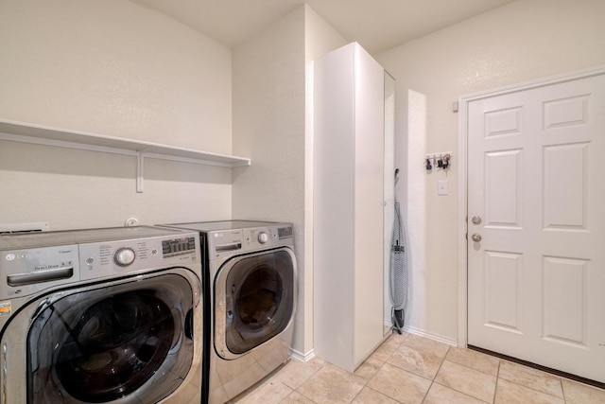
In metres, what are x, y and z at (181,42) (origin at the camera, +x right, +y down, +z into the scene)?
(-0.97, -1.28, 2.11)

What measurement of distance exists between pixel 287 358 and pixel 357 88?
1.88 m

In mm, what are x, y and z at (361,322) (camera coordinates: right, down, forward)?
(406, 825, 1812)

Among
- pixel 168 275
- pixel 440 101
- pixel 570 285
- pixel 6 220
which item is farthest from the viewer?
pixel 440 101

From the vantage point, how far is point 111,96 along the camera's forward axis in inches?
69.3

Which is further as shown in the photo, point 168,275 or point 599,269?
point 599,269

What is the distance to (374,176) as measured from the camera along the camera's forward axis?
196 centimetres

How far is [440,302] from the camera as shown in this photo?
84.7 inches

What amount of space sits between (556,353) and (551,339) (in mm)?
86

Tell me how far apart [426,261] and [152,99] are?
8.25ft

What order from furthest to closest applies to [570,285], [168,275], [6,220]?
[570,285] > [6,220] > [168,275]

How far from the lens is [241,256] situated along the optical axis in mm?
1497

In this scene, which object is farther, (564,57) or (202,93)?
(202,93)

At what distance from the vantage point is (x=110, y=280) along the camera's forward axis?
3.38 feet

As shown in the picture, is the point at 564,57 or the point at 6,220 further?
the point at 564,57

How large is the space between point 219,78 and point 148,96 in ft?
2.23

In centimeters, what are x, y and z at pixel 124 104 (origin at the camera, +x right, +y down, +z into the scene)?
(-123, -67, 182)

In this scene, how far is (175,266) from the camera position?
122 centimetres

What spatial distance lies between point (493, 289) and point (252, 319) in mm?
1746

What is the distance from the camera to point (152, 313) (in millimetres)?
1185

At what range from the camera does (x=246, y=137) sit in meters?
2.33

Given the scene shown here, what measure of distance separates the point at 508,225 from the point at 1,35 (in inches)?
130

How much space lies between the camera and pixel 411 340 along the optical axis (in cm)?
218
